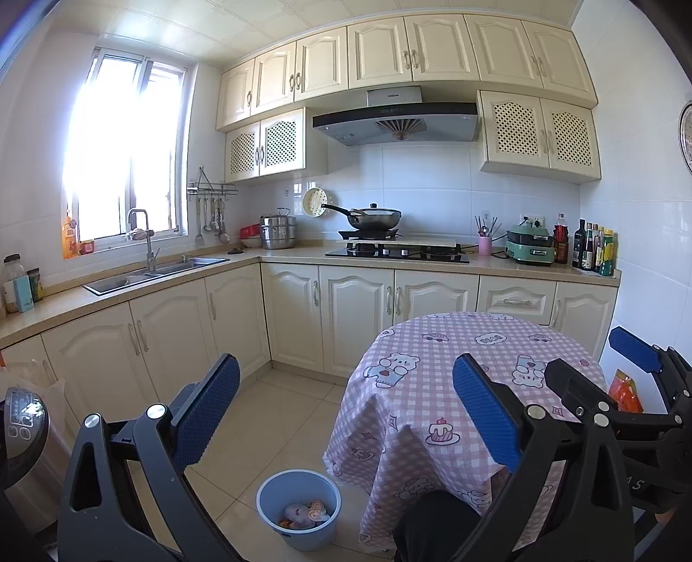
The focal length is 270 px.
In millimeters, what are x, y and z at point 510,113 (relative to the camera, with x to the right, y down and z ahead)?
(923, -942, 1058)

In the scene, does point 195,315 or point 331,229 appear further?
point 331,229

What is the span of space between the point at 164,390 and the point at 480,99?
220.5 cm

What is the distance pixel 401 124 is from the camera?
51.26 inches

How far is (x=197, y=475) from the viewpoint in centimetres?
79.8

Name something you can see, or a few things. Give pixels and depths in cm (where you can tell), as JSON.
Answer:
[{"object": "sink", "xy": [156, 273]}, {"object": "round table", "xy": [425, 389], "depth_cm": 43.7}, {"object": "light blue trash bin", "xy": [299, 510]}, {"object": "wok", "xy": [376, 218], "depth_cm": 148.3}, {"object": "black silver appliance", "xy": [26, 454]}]

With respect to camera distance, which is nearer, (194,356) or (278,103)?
(194,356)

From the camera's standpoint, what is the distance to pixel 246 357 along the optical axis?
1512 mm

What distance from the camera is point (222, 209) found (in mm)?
1907

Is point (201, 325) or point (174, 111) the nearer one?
point (201, 325)

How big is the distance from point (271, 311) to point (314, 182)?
3.371 feet

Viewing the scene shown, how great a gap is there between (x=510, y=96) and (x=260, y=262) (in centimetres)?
181.9

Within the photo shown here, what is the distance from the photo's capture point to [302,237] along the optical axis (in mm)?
2079

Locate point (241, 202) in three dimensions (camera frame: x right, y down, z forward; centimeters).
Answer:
(-87.8, -67.1, 208.6)

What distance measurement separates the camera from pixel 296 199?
6.688 ft

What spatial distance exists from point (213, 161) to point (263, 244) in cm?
79.9

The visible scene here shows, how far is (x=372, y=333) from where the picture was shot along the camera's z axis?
4.595 ft

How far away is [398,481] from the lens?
39.7 cm
